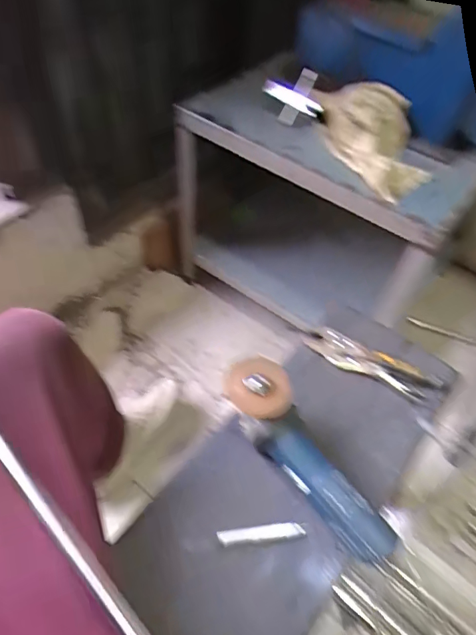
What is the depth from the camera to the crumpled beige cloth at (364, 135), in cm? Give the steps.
Edge pixels: (356, 82), (392, 204)
Actual span across the line of sight ≈ 23.7 cm
Span in the image = sqrt((392 - 356)^2 + (204 - 82)^2) = 127 px
Focal length ≈ 450 px
Depth = focal length * actual span / span in the image = 450 * 23.7 / 127 = 84.0 cm
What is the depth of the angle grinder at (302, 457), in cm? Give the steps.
Edge pixels: (237, 361), (374, 563)
Actual span across the line of sight ≈ 32.4 cm
Span in the image = sqrt((374 - 237)^2 + (563 - 361)^2) = 244 px
Depth = focal length * actual span / span in the image = 450 * 32.4 / 244 = 59.8 cm
